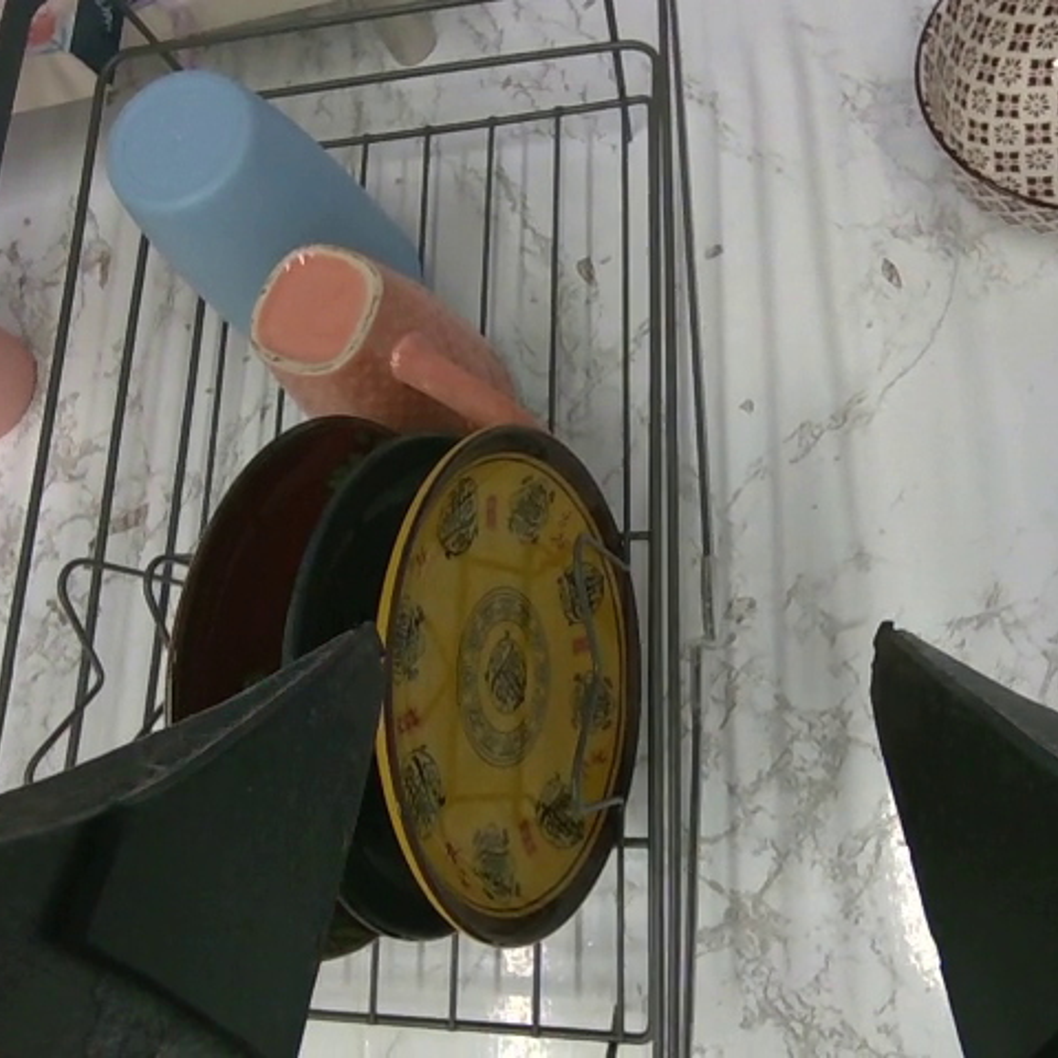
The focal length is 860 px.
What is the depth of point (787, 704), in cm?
32.0
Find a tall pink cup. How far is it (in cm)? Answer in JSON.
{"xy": [1, 369], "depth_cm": 40.9}
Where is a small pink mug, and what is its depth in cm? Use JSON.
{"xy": [353, 336], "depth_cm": 26.2}
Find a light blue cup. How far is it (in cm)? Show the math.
Pixel: (221, 177)
Edges: (183, 274), (319, 148)
Size in pixels = sqrt((319 - 183)**2 + (274 - 148)**2) = 185 px
Real size ~ 6.2 cm
Distance from the camera = focal length * real size / size in pixels = 860 * 6.2 / 185 = 28.8 cm
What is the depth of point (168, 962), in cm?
8.1
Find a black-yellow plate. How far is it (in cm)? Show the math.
Pixel: (499, 671)
Edges: (505, 944), (514, 428)
Size in pixels = sqrt((514 - 505)**2 + (944 - 428)**2) = 516 px
Real size ~ 14.4 cm
Distance from the camera = focal length * real size / size in pixels = 860 * 14.4 / 516 = 24.0 cm
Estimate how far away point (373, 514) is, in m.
0.225
